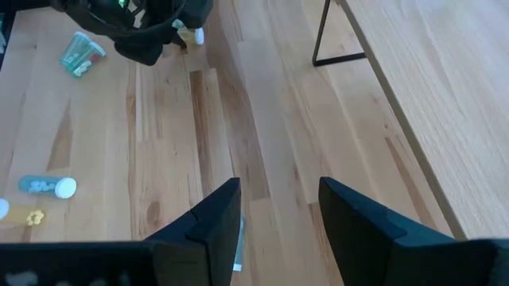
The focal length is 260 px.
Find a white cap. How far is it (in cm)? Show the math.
Position in the image: (66, 186)
Edges: (66, 178), (66, 198)
Size in the image = 198 − 178 = 20 px
Real size ≈ 2.6 cm
Depth = focal length × real size ÷ size in the image = 260 × 2.6 ÷ 20 = 33.8 cm
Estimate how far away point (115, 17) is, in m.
0.25
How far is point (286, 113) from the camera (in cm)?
39.1
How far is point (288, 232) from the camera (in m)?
0.32
